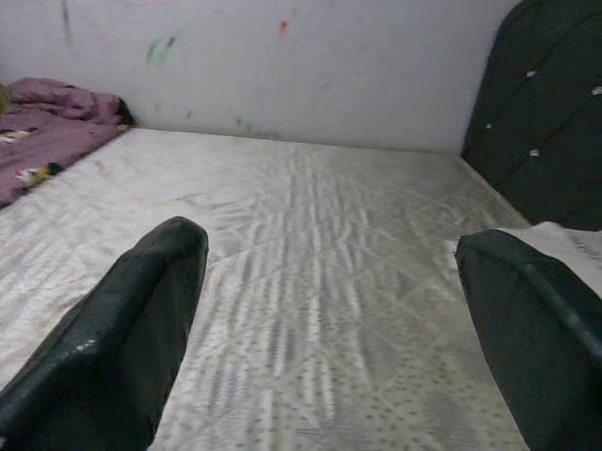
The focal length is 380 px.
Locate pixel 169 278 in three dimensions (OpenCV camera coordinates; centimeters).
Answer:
(-2.6, 1.1, 7.5)

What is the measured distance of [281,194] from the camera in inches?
41.79

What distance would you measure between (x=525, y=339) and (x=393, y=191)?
1.102 m

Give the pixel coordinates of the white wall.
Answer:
(309, 55)

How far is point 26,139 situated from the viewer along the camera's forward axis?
3.857 ft

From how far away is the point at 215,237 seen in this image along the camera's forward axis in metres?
0.846

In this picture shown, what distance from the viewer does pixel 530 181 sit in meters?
1.033

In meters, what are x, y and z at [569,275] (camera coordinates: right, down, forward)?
(0.051, 0.011, 0.072)

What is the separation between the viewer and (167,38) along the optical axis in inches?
52.35

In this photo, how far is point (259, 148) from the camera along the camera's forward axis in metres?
1.363

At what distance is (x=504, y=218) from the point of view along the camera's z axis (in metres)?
1.049

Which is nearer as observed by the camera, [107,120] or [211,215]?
[211,215]

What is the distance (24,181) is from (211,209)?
18.72 inches

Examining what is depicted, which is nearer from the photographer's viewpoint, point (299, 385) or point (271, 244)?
point (299, 385)

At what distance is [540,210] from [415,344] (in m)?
0.601

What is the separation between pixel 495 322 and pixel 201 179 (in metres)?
1.071

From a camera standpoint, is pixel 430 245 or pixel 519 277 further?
pixel 430 245

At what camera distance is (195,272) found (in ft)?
0.300
